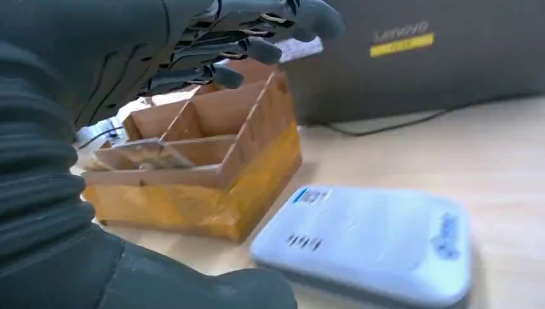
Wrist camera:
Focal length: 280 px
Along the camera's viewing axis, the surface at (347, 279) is 0.161 m out.
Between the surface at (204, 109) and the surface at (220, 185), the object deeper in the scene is the surface at (204, 109).
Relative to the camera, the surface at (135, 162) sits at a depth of 0.273 m.
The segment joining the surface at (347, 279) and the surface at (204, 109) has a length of 0.230 m.
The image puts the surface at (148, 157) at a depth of 0.254 m.
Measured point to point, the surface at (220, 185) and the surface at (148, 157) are 0.077 m apart.
